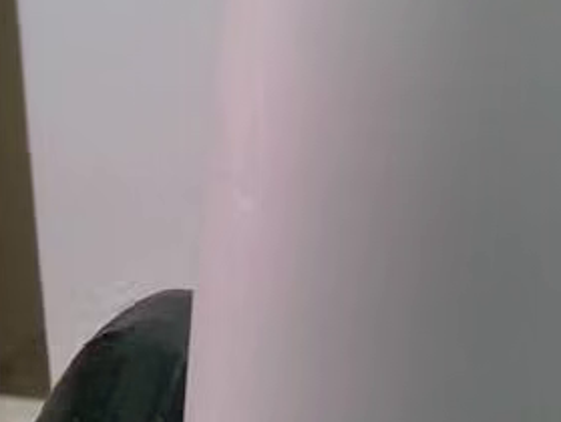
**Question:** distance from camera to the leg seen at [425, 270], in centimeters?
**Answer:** around 5.5 cm

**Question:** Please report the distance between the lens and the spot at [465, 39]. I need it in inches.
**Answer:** around 2.2 in

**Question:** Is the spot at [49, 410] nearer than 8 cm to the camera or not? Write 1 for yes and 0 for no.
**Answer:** 1

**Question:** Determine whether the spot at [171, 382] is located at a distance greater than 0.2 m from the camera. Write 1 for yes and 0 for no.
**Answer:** 0

